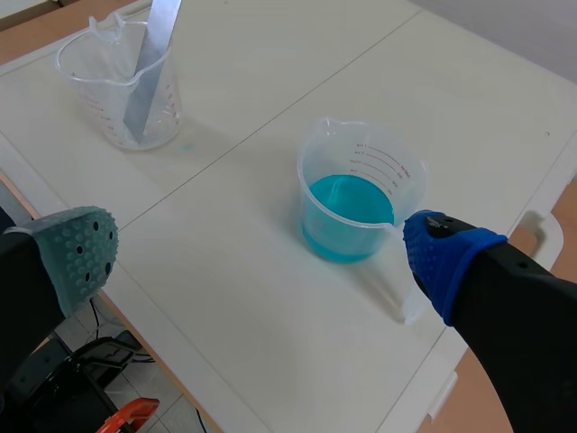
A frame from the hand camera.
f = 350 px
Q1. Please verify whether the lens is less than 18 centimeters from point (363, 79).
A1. nope

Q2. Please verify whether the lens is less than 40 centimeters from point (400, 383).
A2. yep

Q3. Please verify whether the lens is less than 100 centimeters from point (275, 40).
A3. yep

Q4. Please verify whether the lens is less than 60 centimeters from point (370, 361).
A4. yep

